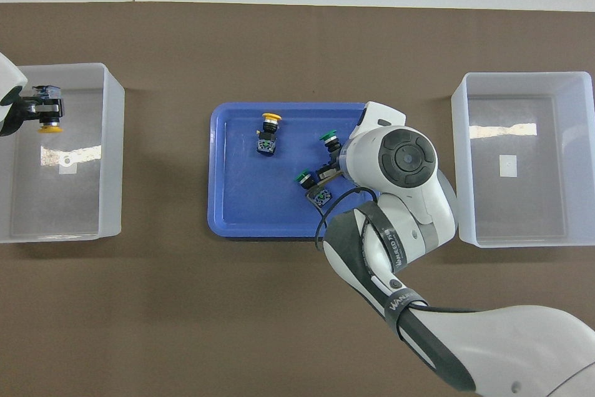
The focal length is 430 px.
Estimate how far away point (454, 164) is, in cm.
88.4
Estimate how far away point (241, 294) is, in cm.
84.9
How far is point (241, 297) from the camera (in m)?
0.85
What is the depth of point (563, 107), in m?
0.89
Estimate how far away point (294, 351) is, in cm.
82.9
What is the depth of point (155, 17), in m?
0.93
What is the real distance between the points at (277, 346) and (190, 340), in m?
0.17
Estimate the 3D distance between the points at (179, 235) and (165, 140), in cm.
19.8
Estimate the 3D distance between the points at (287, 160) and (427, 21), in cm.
43.1
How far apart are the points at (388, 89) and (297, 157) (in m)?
0.24
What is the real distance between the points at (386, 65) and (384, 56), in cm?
2.0
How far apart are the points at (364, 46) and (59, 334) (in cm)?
83.8
